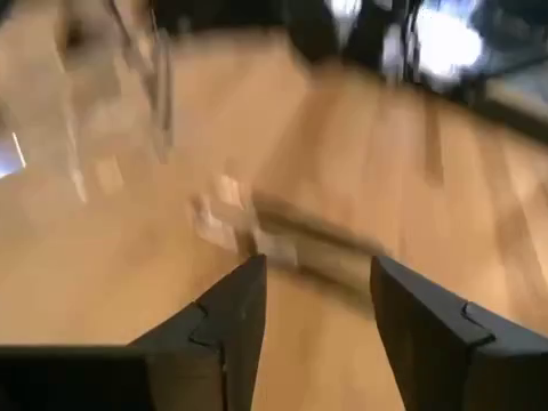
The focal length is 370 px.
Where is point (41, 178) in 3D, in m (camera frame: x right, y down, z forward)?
(-0.149, -0.017, 0.242)

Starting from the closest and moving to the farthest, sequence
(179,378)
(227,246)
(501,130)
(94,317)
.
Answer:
1. (179,378)
2. (94,317)
3. (227,246)
4. (501,130)

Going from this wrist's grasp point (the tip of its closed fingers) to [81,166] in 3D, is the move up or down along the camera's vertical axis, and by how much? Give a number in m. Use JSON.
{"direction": "up", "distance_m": 0.047}

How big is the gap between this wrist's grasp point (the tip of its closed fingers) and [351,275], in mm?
150

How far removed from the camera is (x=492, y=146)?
462 millimetres

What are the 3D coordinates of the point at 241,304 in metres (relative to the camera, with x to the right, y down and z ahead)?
(-0.006, 0.020, 0.074)

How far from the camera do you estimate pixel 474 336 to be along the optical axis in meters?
0.060

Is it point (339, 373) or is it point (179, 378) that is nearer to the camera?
point (179, 378)

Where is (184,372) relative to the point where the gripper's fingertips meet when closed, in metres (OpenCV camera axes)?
(-0.025, 0.000, -0.065)

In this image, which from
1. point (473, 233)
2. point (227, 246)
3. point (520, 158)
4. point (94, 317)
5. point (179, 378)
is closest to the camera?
point (179, 378)

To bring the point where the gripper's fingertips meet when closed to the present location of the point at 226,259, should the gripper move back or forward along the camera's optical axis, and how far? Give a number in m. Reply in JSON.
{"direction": "forward", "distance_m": 0.125}

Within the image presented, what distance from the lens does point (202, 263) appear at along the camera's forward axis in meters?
0.228

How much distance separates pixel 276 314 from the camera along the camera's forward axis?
0.216 meters

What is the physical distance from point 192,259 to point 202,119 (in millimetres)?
154

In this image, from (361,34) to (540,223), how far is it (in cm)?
32.7

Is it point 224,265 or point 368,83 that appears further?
point 368,83

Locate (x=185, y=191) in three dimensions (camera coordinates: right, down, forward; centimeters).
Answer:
(-6.3, -1.0, 26.7)

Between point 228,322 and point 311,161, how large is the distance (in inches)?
10.89

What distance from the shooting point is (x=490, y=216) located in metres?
0.348

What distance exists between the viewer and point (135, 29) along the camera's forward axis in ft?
0.810

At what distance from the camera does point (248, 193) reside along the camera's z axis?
0.282 metres

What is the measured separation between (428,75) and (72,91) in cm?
44.4

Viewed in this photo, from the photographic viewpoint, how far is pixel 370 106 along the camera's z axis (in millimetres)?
447

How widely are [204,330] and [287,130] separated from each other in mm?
310

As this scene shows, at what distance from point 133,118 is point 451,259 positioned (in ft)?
0.929

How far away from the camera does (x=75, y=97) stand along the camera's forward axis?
0.309 metres

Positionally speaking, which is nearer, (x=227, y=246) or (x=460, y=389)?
(x=460, y=389)
